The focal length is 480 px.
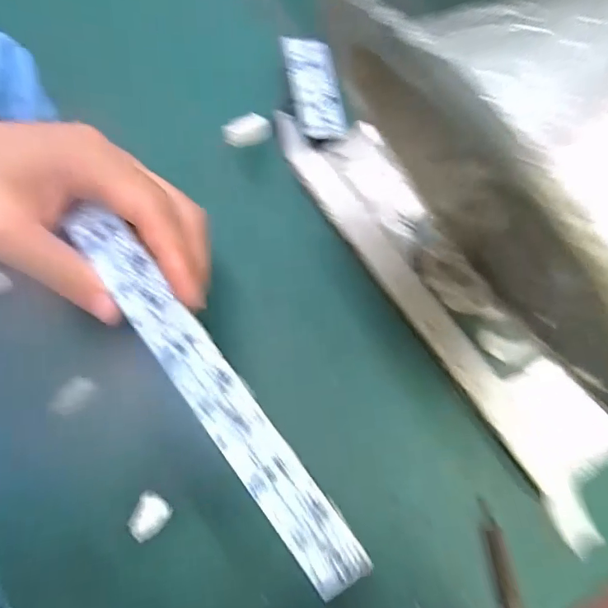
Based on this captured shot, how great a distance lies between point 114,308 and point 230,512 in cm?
11.9

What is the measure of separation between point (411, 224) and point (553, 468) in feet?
0.468

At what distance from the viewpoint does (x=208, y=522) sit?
243 mm

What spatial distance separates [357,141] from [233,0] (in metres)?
0.308

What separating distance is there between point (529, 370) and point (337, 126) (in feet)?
0.560

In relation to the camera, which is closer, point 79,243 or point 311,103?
point 79,243

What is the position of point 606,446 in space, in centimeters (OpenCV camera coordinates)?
(14.6, 6.8, 23.0)

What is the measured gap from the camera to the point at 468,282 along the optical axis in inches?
9.49

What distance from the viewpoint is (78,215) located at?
21.8 cm

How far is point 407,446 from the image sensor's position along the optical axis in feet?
0.811

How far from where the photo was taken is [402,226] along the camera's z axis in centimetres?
26.9

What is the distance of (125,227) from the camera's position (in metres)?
0.212

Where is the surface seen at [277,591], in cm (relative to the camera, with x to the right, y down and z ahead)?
(-1.3, 14.0, 23.2)

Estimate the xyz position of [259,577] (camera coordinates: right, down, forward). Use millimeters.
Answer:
(-22, 134, 235)

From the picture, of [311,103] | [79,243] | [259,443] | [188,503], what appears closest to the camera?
[259,443]

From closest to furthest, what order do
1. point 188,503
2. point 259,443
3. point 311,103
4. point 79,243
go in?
1. point 259,443
2. point 79,243
3. point 188,503
4. point 311,103

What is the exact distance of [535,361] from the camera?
0.821 feet

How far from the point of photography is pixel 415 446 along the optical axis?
24.7 centimetres

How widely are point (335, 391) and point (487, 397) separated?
0.079 metres

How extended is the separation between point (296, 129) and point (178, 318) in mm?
137

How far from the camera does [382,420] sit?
10.05 inches

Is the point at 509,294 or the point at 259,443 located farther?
the point at 509,294

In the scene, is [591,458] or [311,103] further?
[311,103]
